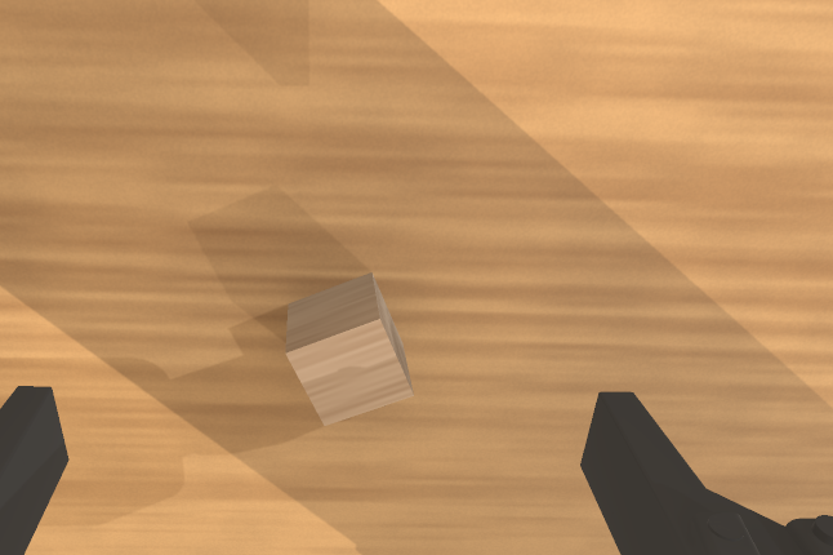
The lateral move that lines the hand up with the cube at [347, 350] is 0.5 centimetres right.
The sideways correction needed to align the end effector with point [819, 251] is 13.0 centimetres right.
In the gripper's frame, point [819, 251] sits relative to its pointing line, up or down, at 0.9 centimetres up.
